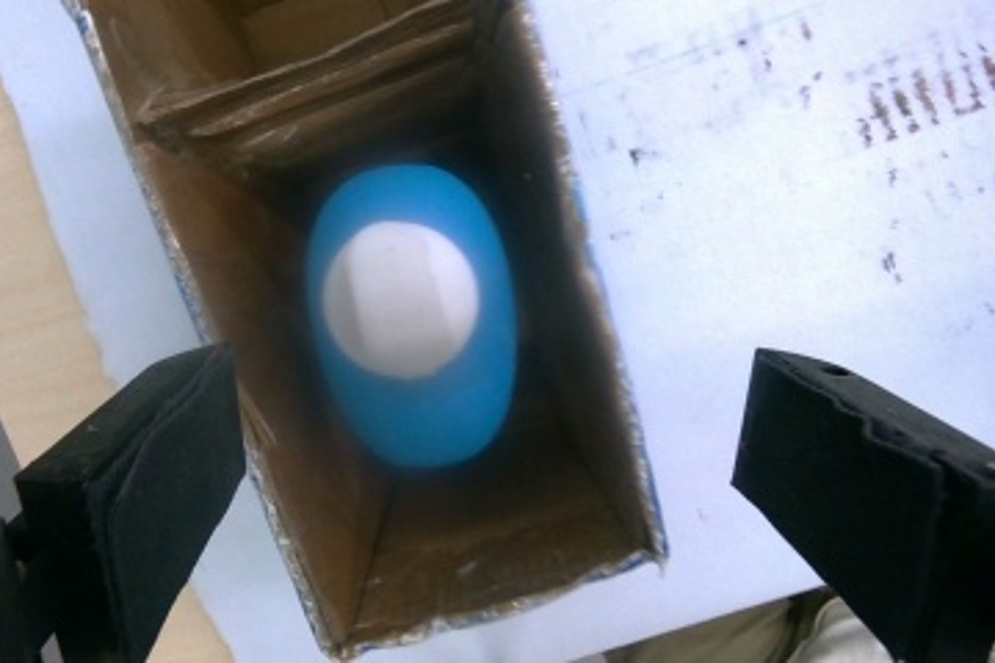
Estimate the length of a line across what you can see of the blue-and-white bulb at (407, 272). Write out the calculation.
Real size ≈ 8.2 cm
Edge pixels: (392, 165), (435, 466)
Apparent size = √((435 - 392)² + (466 - 165)²) = 304 px
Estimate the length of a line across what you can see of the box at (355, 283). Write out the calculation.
Real size ≈ 10.1 cm
Edge pixels: (208, 337), (577, 203)
Apparent size = √((577 - 208)² + (337 - 203)²) = 393 px
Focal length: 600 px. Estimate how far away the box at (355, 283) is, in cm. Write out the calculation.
Distance = focal length · real size / apparent size = 600 · 10.1 / 393 = 15.4 cm
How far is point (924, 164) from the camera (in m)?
0.304
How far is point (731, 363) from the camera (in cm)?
31.8
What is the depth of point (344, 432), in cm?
23.6
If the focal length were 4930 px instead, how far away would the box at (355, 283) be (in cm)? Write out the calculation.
Distance = focal length · real size / apparent size = 4930 · 10.1 / 393 = 126.7 cm
